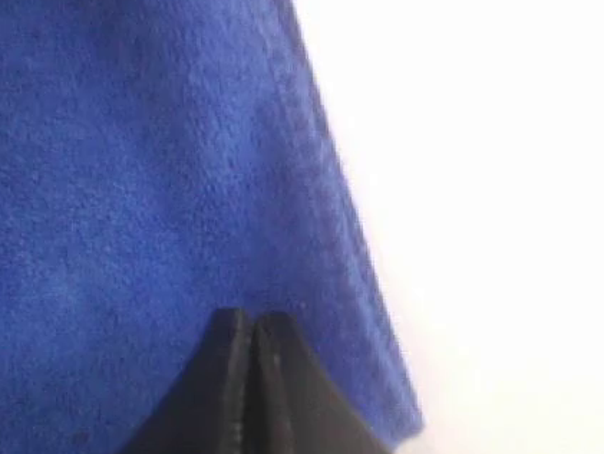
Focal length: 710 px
Find the depth of the surface at <60, 140>. Roughly is fine.
Answer:
13 cm.
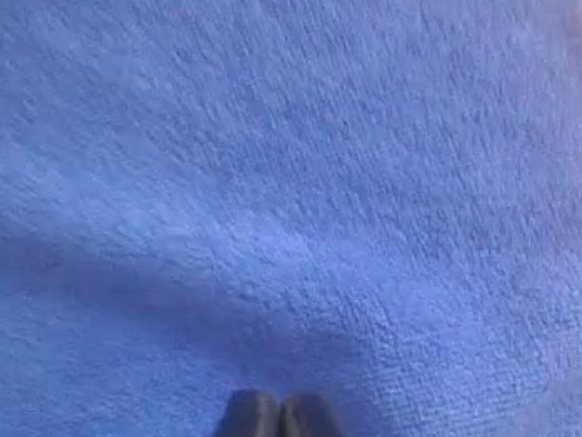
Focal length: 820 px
Find the depth of the surface at <267, 436>. Roughly is fine.
Answer:
10 cm.
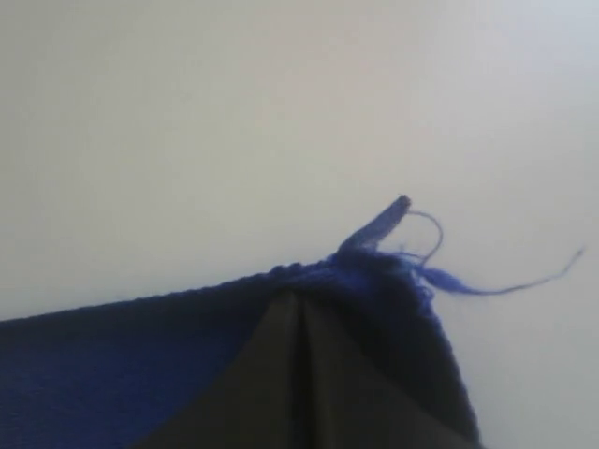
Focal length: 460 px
Find the depth of the towel at <113, 366>. Roughly is fine.
Answer:
12 cm.
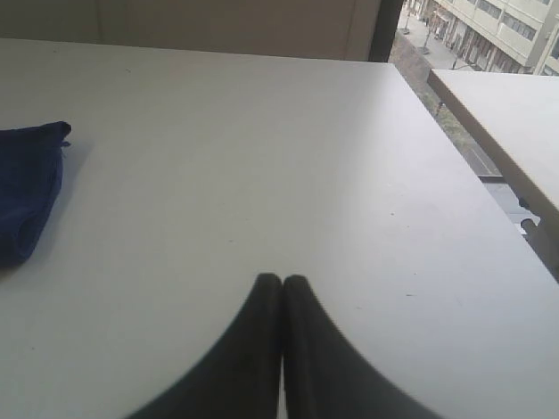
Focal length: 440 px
Find the depth of the surface at <260, 190>. Roughly is fine.
Answer:
41 cm.
